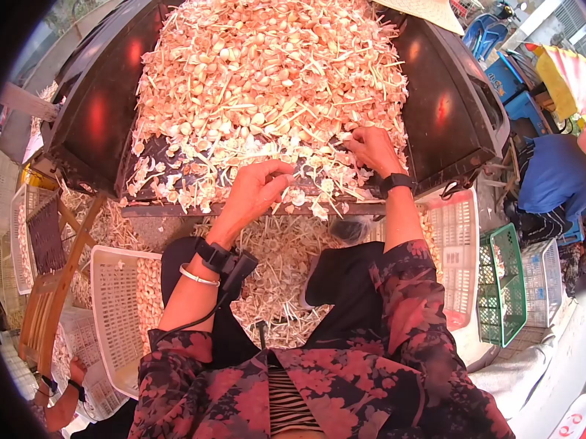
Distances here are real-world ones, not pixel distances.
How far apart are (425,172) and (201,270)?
16.68 inches

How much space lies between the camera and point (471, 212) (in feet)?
1.858

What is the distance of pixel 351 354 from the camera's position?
0.790 feet

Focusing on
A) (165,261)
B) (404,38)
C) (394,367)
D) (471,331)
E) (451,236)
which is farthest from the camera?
(471,331)

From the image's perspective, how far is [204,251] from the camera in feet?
0.948

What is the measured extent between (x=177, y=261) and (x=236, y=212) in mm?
124

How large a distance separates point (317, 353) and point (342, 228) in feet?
1.403

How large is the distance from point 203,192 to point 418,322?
1.274ft

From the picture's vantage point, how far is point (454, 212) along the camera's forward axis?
65.3 centimetres

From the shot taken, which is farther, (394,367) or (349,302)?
(349,302)

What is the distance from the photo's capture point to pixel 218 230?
29.6 centimetres

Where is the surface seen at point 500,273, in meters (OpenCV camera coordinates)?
(1.042, 0.273, 0.759)

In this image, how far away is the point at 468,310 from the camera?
518mm

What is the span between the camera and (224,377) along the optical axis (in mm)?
230

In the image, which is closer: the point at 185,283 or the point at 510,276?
the point at 185,283

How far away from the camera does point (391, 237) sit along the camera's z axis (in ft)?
1.085

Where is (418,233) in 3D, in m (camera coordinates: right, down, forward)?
(0.192, 0.022, 0.310)

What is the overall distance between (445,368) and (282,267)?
0.576 metres

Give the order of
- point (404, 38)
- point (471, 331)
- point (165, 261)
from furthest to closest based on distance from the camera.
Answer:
point (471, 331) > point (404, 38) > point (165, 261)

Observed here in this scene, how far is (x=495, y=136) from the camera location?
0.217 meters

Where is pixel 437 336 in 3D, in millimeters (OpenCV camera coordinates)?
(168, 141, 203)

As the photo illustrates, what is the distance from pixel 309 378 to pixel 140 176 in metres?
0.432
